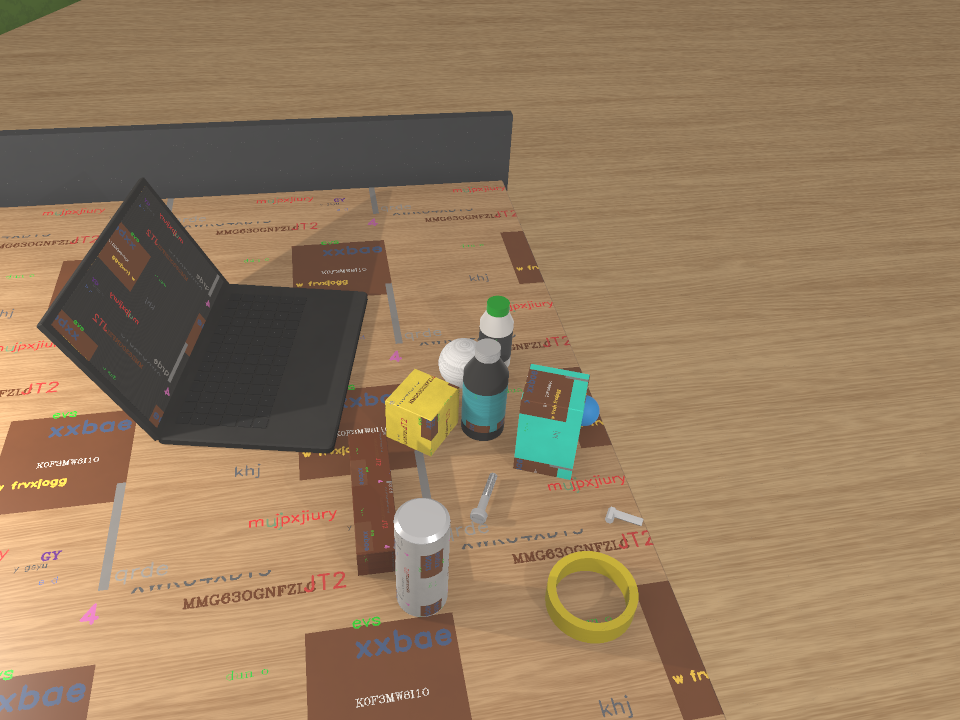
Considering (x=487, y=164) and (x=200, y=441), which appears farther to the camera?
(x=487, y=164)

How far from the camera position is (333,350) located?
1105mm

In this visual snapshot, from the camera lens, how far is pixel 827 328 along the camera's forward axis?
7.520ft

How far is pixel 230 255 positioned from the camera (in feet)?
4.20

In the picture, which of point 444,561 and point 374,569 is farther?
point 374,569

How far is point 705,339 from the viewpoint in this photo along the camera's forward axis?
222.9 cm

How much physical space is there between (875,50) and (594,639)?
13.294 ft

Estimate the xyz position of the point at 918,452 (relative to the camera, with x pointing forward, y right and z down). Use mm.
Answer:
(1948, 1059, 223)

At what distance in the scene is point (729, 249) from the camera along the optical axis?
2571 millimetres

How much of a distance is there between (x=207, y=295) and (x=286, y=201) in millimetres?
323

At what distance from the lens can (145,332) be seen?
1.00 m

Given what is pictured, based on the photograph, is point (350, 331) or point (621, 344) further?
point (621, 344)

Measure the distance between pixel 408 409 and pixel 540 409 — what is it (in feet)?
0.53

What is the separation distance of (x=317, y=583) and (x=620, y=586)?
12.62 inches

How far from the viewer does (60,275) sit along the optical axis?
1.22 metres

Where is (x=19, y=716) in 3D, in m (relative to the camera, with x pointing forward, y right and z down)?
(0.732, -0.418, 0.324)

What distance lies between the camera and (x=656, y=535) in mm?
1729
